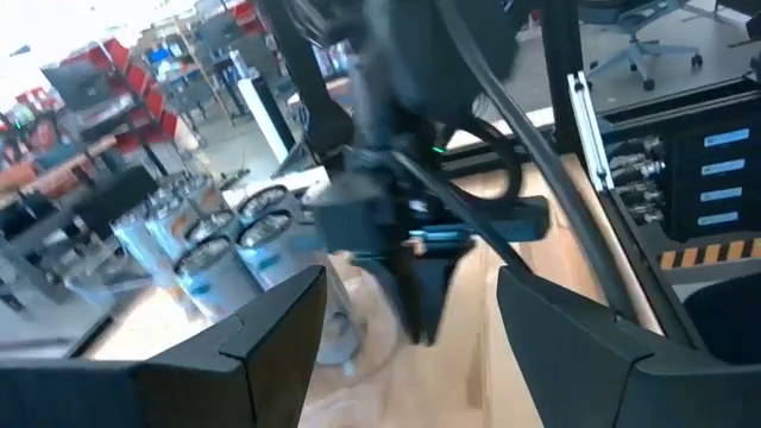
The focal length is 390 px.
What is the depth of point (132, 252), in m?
0.502
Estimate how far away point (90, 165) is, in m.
3.337
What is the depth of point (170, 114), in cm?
456.8
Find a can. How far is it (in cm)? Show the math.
Pixel: (218, 281)
Endpoints: (190, 295), (241, 261)
Size in the image = sqrt((241 - 190)**2 + (295 - 261)**2) = 61 px
Real size ~ 4.7 cm
Depth = focal length * real size / size in the image = 390 * 4.7 / 61 = 30.0 cm
